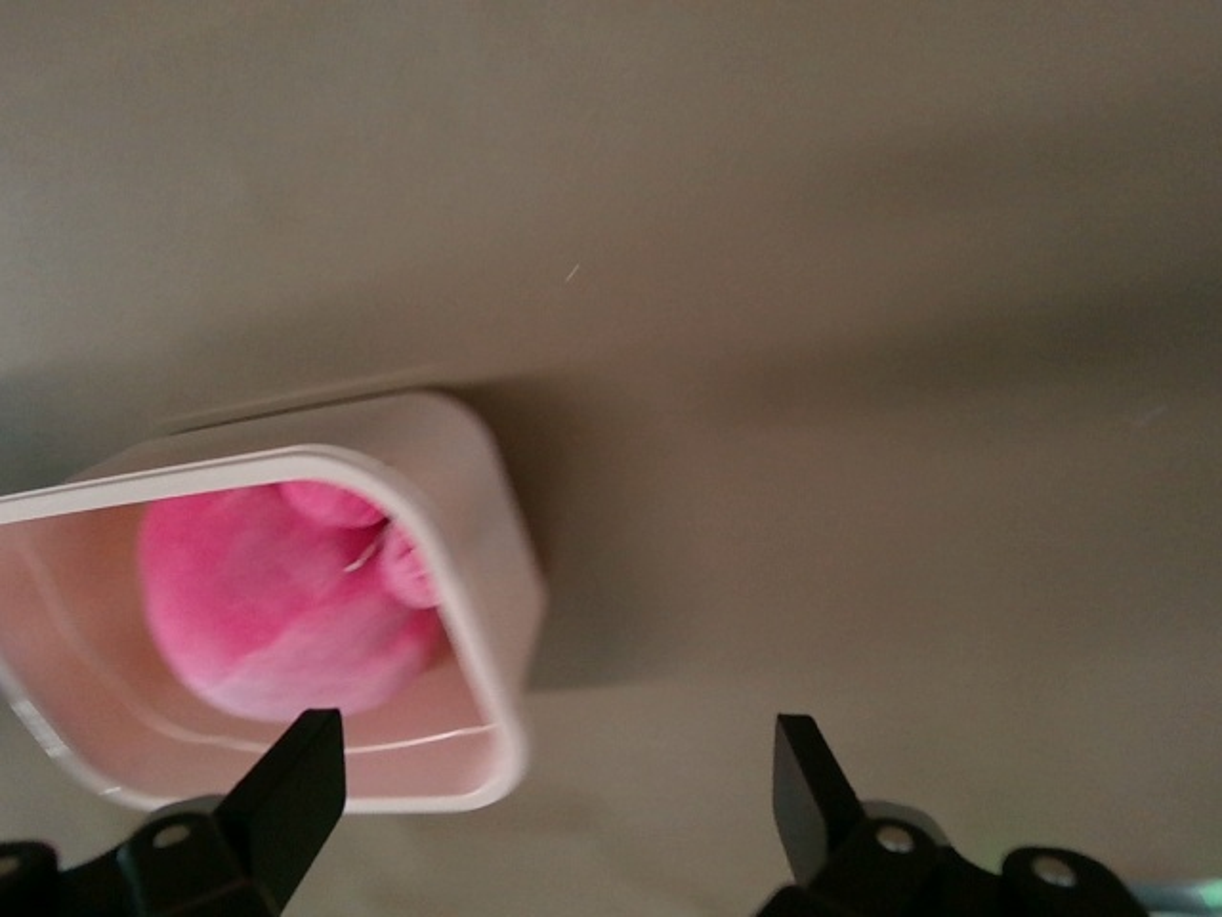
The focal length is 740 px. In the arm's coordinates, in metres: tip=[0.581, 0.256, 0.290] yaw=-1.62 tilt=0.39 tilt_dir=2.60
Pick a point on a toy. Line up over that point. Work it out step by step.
Toy: at (346, 591)
Spot straight below the gripper: (688, 344)
Gap right in the picture: about -0.183 m
Gap up in the picture: about -0.126 m
Picture right, in the arm's axes = (cos(yaw), sin(yaw)) = (cos(-1.62), sin(-1.62)) = (-0.049, -0.999)
Picture up, in the arm's axes = (-sin(yaw), cos(yaw)) = (0.999, -0.049)
Move = gap right * picture right + gap up * picture up = -0.183 * (-0.049, -0.999) + (-0.126) * (0.999, -0.049) = (-0.117, 0.189) m
Goal = tip + move = (0.581, 0.256) + (-0.117, 0.189) = (0.464, 0.445) m
Length of the move = sqrt((-0.117)^2 + 0.189^2) = 0.222 m
Lined up to begin with (within 0.02 m)? 0.222 >= 0.02, so no
